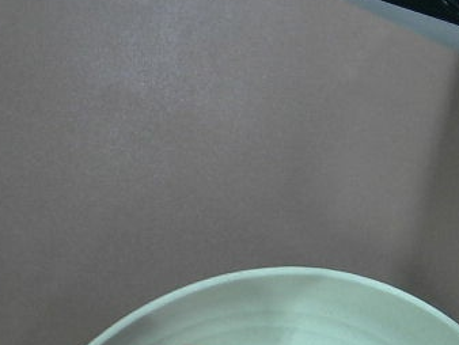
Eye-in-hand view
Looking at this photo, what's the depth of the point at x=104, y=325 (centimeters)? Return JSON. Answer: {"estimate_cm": 23.4}
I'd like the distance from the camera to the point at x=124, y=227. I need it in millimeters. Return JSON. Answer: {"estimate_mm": 244}
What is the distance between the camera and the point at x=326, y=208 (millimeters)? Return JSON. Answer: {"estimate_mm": 271}
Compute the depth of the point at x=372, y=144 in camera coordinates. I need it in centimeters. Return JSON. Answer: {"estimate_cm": 28.4}
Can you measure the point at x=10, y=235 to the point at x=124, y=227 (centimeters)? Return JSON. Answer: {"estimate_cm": 4.4}
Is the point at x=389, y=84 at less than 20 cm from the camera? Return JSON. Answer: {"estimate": false}
